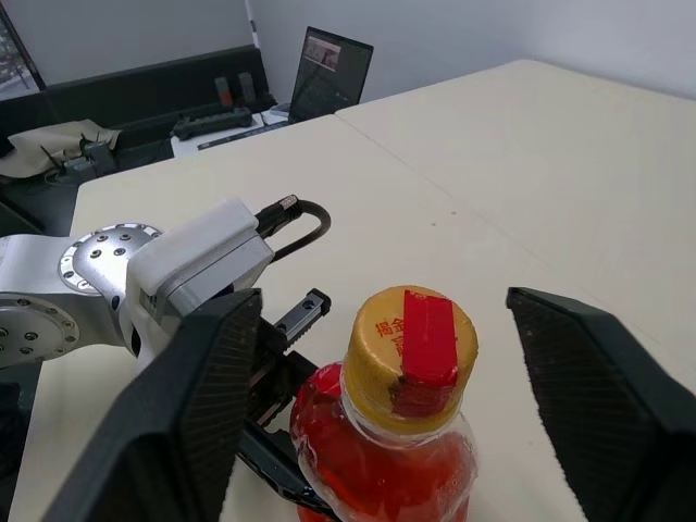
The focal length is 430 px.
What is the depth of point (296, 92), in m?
1.044
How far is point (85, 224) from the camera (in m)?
0.518
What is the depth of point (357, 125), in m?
0.640
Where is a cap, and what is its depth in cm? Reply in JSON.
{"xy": [412, 351], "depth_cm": 9.7}
